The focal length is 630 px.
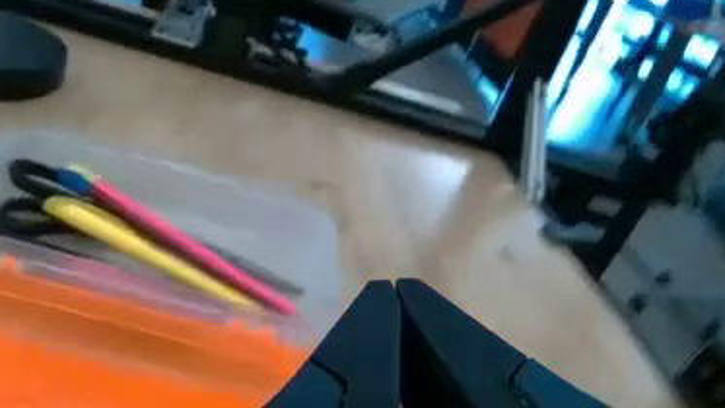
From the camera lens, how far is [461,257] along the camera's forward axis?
53.9cm

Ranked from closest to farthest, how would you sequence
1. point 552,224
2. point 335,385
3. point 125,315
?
point 335,385 → point 125,315 → point 552,224

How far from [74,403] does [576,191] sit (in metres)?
0.735

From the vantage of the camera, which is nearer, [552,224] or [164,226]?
[164,226]

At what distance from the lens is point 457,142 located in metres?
0.811

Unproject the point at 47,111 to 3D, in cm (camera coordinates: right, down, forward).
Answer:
(-25.9, -7.6, 50.1)

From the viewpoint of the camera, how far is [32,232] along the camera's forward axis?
1.157ft

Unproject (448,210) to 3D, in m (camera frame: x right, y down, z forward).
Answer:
(0.082, 0.006, 0.615)

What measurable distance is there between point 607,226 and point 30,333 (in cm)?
78.6

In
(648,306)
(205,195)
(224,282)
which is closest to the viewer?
(224,282)

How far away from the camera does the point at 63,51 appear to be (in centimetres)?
55.3

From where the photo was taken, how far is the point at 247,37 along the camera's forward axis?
0.720m

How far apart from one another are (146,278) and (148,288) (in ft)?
0.091

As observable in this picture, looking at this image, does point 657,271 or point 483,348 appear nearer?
point 483,348

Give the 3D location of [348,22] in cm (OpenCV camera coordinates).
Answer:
(-2.4, -30.3, 104.4)

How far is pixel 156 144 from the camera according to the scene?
1.707ft

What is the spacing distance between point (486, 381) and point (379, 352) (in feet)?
0.044

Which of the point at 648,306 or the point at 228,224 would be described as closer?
the point at 228,224

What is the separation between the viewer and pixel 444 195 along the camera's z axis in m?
0.646

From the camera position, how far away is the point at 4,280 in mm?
286

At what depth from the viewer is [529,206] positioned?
705 millimetres

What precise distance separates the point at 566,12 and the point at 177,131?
0.476 meters

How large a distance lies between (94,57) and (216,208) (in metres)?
0.308
